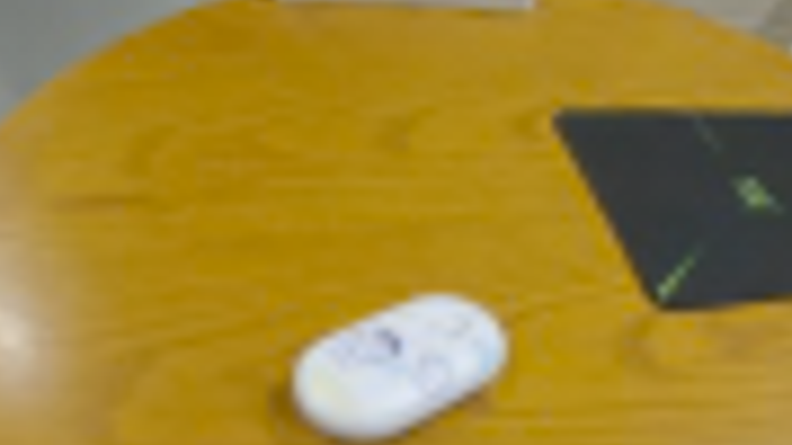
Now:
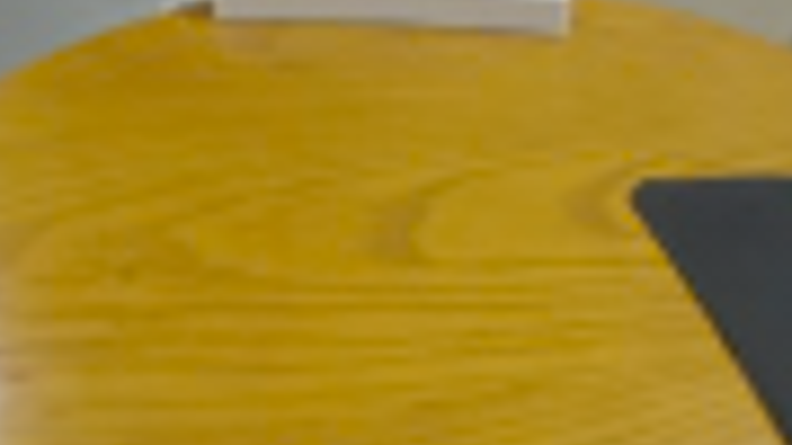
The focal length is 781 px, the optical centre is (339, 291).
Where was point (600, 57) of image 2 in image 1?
[556, 30]
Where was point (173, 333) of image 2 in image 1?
[262, 189]
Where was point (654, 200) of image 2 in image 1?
[568, 123]
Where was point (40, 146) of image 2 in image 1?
[165, 85]
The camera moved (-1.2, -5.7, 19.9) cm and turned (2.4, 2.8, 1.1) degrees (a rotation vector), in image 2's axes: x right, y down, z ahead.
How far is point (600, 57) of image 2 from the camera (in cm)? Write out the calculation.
Match in image 1: (556, 30)
Lens distortion: too large to triangulate
Estimated depth ≈ 46.5 cm
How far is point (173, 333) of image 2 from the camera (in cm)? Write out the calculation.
Match in image 1: (262, 189)
Lens distortion: small
With the camera's turn undone = (262, 189) rotated by (-2.4, -2.8, -1.1) degrees = (222, 223)
Parallax in y = 223 - 333 = -110 px
Pixels from centre = 223 - 291 = -68 px
Depth = (focal length × move down - pixels from centre × move ahead) / parallax = (781 × (-5.7) - (-68) × 19.9) / (-110) = (-4451.7 - (-1353.2)) / (-110) = -3098.5 / (-110) = 28.2 cm
